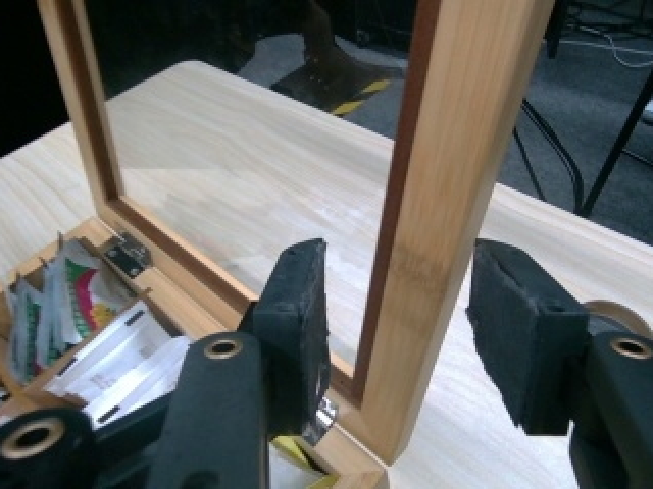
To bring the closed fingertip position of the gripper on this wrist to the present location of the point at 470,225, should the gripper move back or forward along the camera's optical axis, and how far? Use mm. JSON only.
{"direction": "back", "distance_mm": 22}

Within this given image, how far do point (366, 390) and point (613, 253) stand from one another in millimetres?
240

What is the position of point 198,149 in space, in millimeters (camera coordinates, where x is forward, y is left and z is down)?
(192, 54, -40)

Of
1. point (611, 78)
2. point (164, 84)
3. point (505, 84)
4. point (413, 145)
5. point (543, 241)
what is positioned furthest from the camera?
point (611, 78)

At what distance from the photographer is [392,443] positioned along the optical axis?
0.532 ft

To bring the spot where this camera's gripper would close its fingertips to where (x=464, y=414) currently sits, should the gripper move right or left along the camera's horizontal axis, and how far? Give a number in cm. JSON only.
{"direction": "right", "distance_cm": 6.1}

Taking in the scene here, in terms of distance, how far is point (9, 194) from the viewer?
437 millimetres

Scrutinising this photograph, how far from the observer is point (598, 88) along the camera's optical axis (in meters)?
1.45

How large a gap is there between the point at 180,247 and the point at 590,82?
169.7 centimetres

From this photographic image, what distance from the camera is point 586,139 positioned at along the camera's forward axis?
4.248ft

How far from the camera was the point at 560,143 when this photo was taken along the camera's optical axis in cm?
129.2

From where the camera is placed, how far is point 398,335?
13.4 cm

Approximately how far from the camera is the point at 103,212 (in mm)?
274

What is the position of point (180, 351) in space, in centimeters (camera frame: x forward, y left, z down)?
(22.3, 7.1, 5.3)

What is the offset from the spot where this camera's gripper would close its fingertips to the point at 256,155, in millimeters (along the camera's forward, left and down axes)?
(55, 43, -39)

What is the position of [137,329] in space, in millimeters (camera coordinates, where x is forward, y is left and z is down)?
(233, 95, 43)

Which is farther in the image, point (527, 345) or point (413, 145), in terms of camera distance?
point (413, 145)

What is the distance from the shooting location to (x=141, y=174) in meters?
0.24

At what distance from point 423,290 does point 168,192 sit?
5.98 inches

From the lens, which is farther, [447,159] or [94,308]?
[94,308]

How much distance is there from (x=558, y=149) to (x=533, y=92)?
318mm

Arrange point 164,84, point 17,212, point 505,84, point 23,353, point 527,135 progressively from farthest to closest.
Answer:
point 527,135 > point 17,212 > point 23,353 > point 164,84 > point 505,84

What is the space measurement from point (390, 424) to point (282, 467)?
0.211 feet

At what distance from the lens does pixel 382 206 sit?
127mm

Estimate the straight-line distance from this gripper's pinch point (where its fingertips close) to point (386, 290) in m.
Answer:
0.02

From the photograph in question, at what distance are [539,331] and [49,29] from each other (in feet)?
0.83

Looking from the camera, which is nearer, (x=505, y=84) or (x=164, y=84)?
(x=505, y=84)
